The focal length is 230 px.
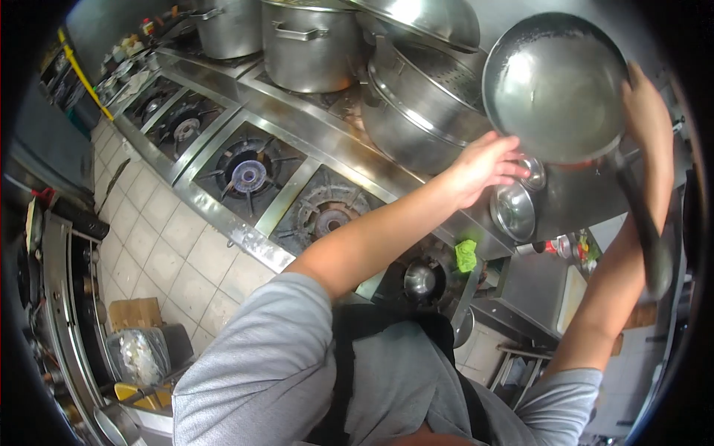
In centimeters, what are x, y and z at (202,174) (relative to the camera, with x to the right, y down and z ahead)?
(-51.6, -16.2, 65.1)

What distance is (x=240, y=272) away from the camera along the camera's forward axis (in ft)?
4.22

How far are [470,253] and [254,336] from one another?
0.72m

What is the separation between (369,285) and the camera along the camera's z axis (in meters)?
0.68

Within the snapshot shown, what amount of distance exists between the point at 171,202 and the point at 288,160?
1.16m

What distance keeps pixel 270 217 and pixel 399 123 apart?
44.9 centimetres

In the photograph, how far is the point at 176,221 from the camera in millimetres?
1213

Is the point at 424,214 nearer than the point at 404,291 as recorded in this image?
Yes

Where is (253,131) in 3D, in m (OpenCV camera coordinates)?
(-0.361, -0.328, 0.733)

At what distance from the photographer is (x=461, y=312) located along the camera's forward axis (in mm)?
703

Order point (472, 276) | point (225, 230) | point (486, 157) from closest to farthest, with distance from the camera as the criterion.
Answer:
point (486, 157) → point (225, 230) → point (472, 276)

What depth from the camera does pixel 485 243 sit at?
745 mm

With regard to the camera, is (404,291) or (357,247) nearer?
(357,247)

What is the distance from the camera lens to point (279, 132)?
0.77 meters

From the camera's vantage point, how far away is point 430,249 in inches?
29.36

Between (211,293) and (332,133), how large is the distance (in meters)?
1.23

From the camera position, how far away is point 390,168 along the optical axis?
65.2 centimetres

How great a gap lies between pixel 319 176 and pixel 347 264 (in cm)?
50.9

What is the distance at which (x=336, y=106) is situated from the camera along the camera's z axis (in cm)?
63.6

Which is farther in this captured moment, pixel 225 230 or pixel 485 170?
pixel 225 230

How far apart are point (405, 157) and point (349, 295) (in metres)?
0.43

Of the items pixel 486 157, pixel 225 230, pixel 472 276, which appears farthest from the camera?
pixel 472 276

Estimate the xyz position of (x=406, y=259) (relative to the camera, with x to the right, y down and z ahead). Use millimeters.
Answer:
(179, 126, 740)
